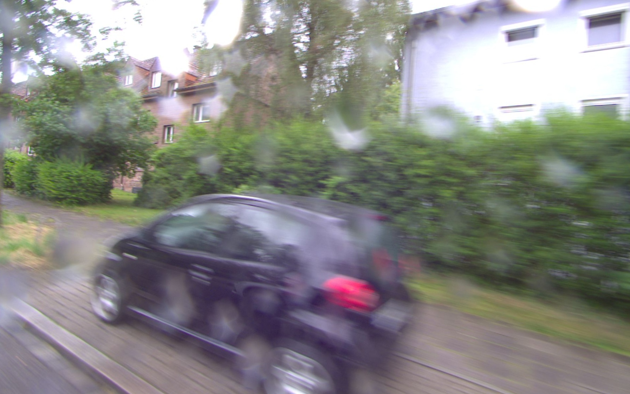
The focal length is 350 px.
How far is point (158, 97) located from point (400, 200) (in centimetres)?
2033

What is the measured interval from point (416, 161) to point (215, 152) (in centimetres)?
589

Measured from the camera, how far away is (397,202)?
6.93 m

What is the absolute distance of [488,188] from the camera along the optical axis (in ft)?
21.2

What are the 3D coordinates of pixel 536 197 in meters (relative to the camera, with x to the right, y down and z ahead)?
(3.55, 0.01, 5.47)

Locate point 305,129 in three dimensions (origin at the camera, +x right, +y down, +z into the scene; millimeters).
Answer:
(-243, -1668, 8995)

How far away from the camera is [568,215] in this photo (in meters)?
5.26

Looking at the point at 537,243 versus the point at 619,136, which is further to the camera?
the point at 537,243

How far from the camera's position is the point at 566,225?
516 cm

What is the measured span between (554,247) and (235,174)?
7455 millimetres

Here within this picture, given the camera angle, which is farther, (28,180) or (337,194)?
(28,180)

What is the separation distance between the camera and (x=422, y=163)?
266 inches

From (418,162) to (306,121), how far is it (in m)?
3.57

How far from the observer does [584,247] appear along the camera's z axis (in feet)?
17.3

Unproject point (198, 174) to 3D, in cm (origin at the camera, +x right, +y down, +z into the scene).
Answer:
(-340, -64, 1024)

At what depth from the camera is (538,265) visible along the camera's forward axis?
6420mm

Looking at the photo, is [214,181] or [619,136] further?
[214,181]

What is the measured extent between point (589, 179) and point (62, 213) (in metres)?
13.0

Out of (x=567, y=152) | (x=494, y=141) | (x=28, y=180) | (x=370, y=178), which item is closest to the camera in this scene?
(x=567, y=152)

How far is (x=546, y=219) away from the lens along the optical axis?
5730mm

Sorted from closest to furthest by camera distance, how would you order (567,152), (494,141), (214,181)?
(567,152) < (494,141) < (214,181)

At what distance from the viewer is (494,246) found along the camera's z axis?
6306 mm

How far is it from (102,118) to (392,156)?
35.2 ft
